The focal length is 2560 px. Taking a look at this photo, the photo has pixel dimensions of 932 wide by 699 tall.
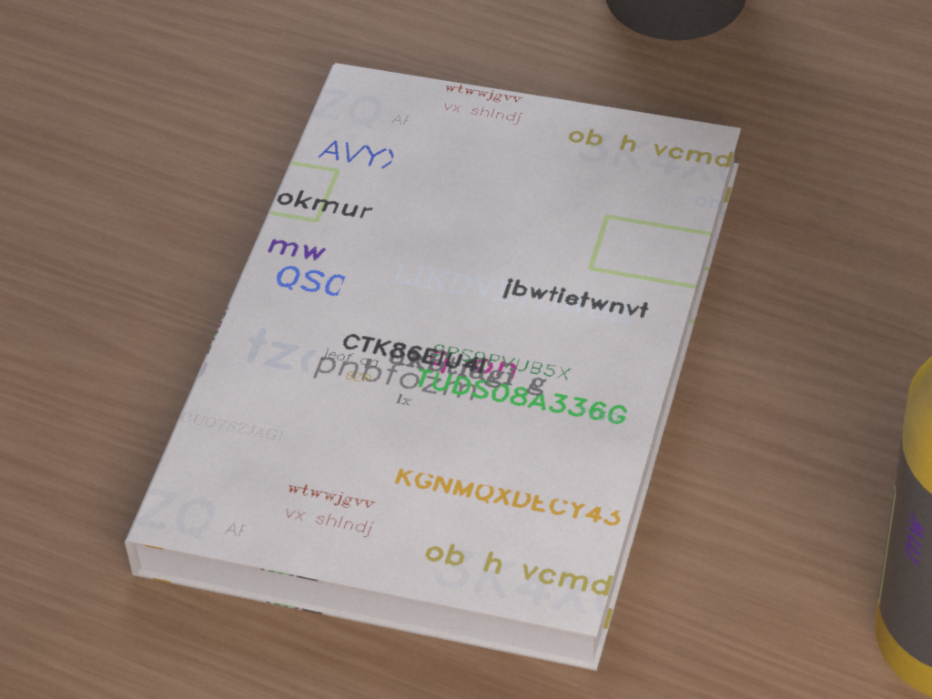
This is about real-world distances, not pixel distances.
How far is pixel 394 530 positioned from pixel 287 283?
110mm

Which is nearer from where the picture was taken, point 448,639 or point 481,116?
point 448,639

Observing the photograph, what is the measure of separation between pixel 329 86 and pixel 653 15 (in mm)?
125

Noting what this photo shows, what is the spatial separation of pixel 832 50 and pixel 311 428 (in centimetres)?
26.4

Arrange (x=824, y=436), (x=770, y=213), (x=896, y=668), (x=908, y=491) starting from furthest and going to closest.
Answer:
(x=770, y=213) > (x=824, y=436) > (x=896, y=668) > (x=908, y=491)

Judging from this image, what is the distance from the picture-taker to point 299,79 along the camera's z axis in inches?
37.40

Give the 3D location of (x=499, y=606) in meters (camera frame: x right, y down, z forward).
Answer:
(0.010, 0.078, 0.772)

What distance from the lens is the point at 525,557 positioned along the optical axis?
30.82 inches

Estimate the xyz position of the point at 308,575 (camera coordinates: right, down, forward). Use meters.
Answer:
(-0.048, 0.069, 0.782)

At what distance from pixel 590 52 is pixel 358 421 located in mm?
206

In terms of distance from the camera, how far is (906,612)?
2.451 feet

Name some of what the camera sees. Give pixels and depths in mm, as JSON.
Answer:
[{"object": "book", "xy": [446, 366], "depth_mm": 833}]

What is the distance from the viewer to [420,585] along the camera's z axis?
0.78 meters

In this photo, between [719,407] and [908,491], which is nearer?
[908,491]

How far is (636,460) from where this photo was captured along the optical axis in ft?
2.64

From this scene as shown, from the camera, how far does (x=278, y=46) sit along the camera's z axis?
0.96 metres

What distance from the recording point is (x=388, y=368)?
2.736 feet

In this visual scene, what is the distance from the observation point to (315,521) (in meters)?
0.80
